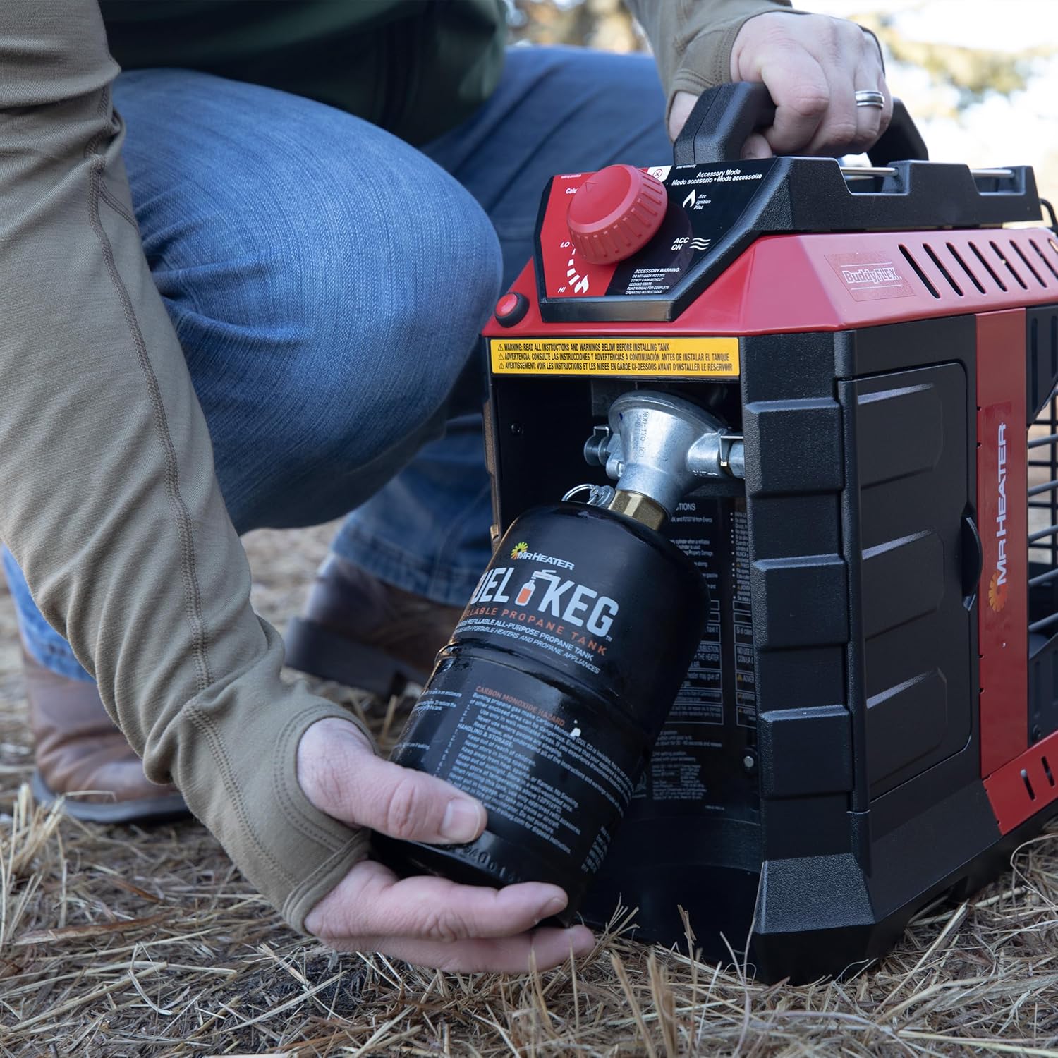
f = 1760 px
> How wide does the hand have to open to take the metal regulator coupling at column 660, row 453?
roughly 7.1 cm
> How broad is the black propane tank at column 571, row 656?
roughly 9.6 cm
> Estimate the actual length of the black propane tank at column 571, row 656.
roughly 22.5 cm
